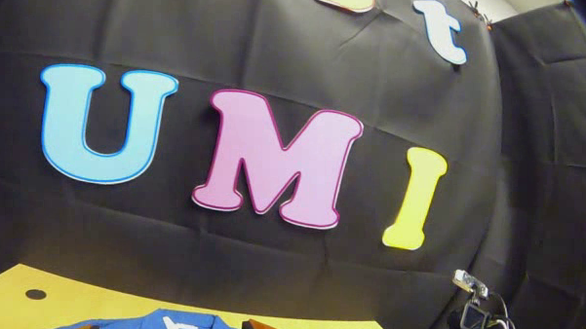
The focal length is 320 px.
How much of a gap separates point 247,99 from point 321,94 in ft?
0.540

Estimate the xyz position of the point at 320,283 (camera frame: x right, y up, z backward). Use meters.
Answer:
(0.088, -0.326, -0.731)

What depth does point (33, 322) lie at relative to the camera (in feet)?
1.190

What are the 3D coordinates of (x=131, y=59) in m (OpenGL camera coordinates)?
(-0.321, 0.267, -0.568)

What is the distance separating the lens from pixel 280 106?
2.155ft

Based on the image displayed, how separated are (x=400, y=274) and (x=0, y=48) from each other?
1236mm

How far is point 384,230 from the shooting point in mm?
740

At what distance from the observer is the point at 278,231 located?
2.260 feet

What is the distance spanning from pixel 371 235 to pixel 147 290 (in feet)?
1.896

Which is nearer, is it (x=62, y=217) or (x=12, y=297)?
(x=12, y=297)

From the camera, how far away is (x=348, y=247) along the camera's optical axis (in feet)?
2.384

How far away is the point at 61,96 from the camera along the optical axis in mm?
528

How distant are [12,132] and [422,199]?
3.374 ft

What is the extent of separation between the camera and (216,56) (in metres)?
0.619

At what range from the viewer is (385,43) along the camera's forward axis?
2.226 ft

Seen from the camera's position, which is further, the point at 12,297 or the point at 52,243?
the point at 52,243

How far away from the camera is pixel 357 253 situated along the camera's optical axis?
2.411 feet

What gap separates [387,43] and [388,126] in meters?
0.221

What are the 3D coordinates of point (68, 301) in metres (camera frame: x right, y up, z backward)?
(-0.468, -0.350, -0.488)

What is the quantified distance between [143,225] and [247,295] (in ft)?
1.064
